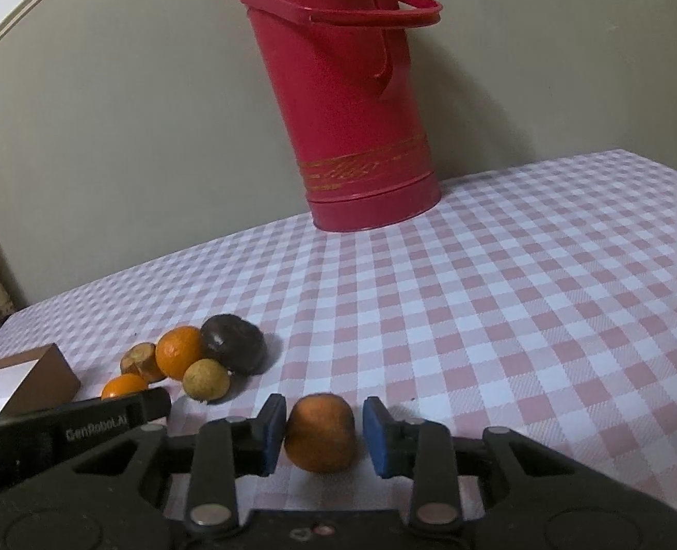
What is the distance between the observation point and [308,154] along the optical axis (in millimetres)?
379

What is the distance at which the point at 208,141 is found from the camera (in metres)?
0.491

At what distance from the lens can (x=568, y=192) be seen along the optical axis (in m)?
0.344

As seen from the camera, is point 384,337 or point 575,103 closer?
point 384,337

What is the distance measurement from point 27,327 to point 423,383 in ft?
1.999

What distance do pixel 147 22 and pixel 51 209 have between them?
0.362 metres

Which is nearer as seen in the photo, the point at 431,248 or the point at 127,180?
the point at 431,248

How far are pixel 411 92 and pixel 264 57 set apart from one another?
0.155 metres

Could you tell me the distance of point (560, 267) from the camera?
0.232 meters

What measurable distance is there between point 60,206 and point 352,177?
522 millimetres

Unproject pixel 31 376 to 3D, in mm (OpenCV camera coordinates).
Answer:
(-228, 69, 210)

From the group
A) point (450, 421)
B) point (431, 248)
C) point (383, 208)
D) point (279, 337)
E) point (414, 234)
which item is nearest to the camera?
point (450, 421)

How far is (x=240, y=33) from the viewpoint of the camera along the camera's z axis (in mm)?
425

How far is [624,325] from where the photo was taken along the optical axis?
0.541 ft

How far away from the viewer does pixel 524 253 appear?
262mm

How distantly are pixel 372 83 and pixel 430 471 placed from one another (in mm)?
336

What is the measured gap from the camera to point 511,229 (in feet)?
0.994

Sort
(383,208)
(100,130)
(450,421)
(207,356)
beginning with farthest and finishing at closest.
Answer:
(100,130) → (383,208) → (207,356) → (450,421)

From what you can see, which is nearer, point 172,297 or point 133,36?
point 172,297

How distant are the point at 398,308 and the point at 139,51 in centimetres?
50.9

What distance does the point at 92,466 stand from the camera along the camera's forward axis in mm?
64

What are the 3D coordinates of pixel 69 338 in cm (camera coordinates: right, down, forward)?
(-31.3, 6.7, 36.4)

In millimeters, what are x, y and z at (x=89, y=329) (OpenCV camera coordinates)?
(-283, 57, 369)
